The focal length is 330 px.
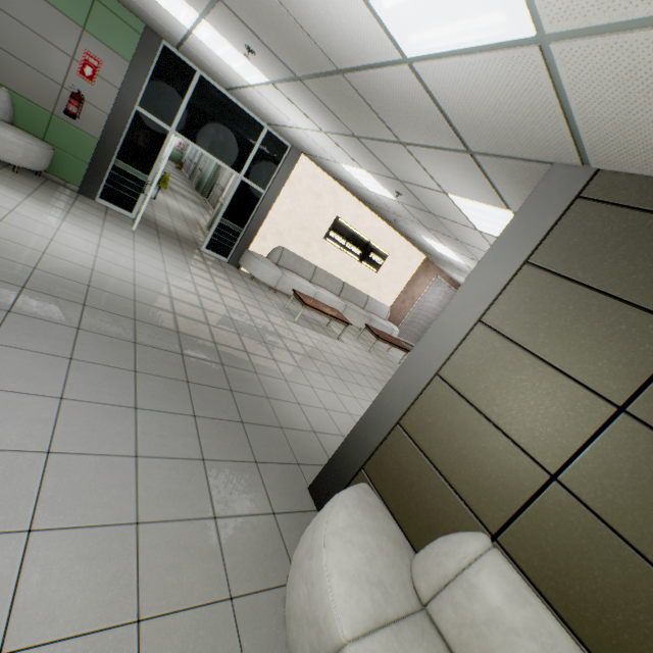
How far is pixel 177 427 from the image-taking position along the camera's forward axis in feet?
9.12

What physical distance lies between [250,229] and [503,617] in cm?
831

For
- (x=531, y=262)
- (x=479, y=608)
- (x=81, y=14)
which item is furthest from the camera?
(x=81, y=14)

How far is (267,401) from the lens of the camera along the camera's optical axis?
394 centimetres

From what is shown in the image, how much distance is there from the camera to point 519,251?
2281 millimetres

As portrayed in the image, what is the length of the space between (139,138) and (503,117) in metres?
7.02

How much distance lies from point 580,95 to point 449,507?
2460 mm

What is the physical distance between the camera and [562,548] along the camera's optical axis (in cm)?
168

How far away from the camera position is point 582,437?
1.76 meters

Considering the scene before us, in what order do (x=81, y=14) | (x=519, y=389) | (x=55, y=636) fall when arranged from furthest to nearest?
(x=81, y=14), (x=519, y=389), (x=55, y=636)

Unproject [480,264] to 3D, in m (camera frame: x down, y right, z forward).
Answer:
(-0.47, 1.16, 2.47)

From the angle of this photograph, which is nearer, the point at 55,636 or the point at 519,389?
the point at 55,636

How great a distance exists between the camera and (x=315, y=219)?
9070mm

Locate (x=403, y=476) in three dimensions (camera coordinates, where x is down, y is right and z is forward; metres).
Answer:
(1.12, 0.57, 2.43)

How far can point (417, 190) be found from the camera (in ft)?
16.0

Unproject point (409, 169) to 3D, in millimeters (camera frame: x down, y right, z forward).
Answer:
(-2054, 1090, 4281)

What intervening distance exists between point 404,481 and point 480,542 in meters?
0.63

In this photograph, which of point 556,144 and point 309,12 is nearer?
point 556,144

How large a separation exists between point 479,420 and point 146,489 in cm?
225

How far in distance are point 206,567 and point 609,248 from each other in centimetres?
307

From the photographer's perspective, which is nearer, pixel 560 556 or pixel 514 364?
pixel 560 556

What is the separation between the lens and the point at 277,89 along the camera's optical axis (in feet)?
15.0

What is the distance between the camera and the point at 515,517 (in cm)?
186
